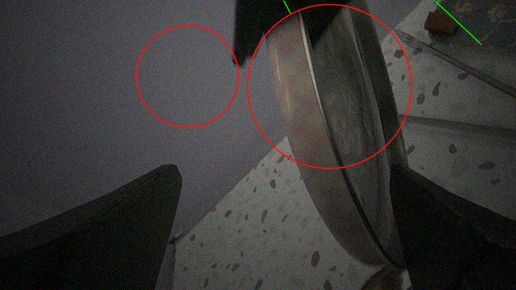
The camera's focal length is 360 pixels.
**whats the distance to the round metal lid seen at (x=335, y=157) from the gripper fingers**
The gap is 61 mm.

